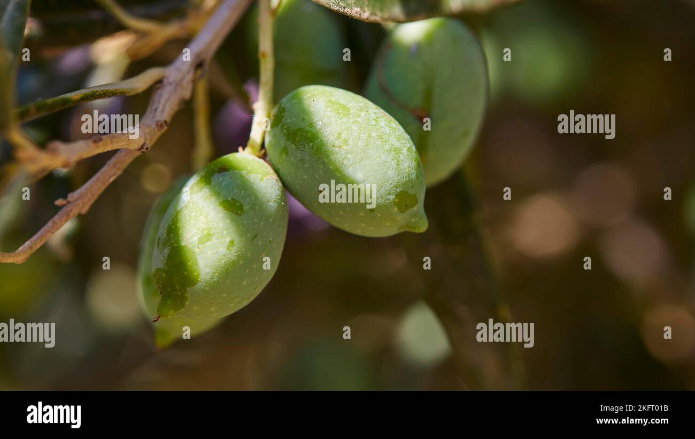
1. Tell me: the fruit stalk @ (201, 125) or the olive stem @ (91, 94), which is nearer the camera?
The olive stem.
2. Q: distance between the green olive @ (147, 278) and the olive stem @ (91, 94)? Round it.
~3cm.
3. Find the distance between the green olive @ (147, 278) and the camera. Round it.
~13cm.
